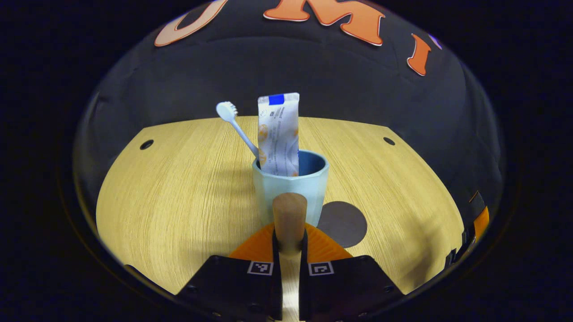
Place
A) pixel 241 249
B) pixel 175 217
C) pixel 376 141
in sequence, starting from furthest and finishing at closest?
pixel 376 141, pixel 175 217, pixel 241 249

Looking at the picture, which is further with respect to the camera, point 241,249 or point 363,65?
point 363,65

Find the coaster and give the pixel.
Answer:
(342,223)

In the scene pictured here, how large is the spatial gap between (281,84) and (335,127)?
0.261m

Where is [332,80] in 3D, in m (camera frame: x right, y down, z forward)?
(0.159, -0.335, 0.402)

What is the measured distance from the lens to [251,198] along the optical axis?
246 mm

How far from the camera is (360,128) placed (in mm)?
525

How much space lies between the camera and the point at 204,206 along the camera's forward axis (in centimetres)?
21.9

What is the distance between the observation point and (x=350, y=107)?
499 mm

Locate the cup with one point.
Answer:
[290,188]

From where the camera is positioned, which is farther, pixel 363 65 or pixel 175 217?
pixel 363 65

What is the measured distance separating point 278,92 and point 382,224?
520mm

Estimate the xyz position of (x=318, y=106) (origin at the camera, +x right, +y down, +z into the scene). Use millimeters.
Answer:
(122, -252, 494)

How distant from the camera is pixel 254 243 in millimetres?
97

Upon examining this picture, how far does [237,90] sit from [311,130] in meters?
0.299

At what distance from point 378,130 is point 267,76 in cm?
53.9

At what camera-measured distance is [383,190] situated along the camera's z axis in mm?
283

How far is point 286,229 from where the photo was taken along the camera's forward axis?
0.102 m

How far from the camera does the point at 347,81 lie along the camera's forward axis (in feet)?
1.322
